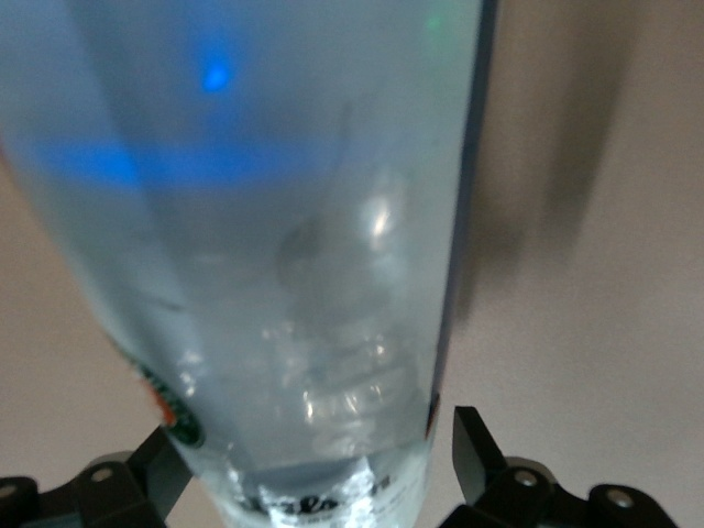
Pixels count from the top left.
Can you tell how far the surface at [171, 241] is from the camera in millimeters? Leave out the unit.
108
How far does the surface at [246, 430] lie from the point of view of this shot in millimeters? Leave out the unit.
83
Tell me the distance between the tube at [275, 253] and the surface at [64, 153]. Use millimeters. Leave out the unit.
61
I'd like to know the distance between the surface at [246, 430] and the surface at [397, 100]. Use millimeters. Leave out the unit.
83
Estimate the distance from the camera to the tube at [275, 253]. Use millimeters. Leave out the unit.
107
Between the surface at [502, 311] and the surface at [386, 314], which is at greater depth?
surface at [502, 311]
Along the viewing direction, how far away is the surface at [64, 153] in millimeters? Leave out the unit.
109
